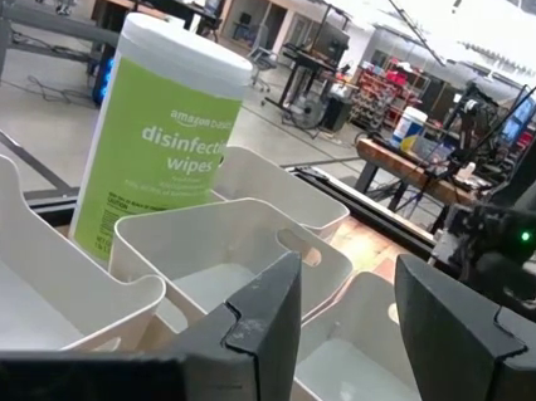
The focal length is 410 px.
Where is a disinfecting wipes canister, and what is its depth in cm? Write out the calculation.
Pixel: (179, 77)
Edge pixels: (96, 129), (216, 165)
Apparent size = √((216 − 96)² + (165 − 129)²) = 125 px
Real size ≈ 9.9 cm
Distance = focal length × real size ÷ apparent size = 410 × 9.9 ÷ 125 = 32.5 cm
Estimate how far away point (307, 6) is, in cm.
490.2
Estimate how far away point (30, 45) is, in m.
3.12
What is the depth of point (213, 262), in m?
0.43
